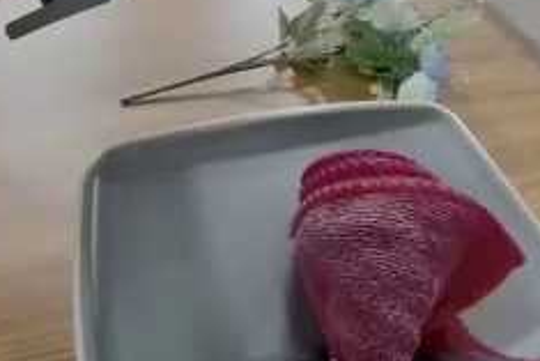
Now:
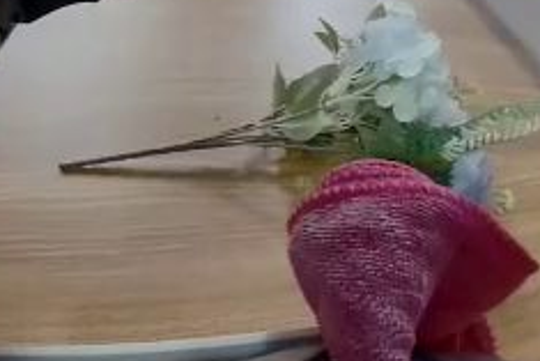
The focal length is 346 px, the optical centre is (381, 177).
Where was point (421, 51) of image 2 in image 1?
out of view
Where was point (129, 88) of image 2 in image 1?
[159, 47]
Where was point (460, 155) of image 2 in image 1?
[423, 44]
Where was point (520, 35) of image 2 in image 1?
out of view
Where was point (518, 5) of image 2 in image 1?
out of view
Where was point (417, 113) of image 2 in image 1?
[388, 22]
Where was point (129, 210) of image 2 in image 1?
[185, 120]
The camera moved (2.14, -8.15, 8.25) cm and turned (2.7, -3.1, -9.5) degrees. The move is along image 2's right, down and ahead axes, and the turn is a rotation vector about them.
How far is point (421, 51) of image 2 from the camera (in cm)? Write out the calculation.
Match in image 1: out of view, so can't triangulate
Depth ≈ 20.3 cm
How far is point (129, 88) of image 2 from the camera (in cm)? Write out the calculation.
Match in image 1: (159, 47)
Lens distortion: too large to triangulate
Depth ≈ 25.1 cm
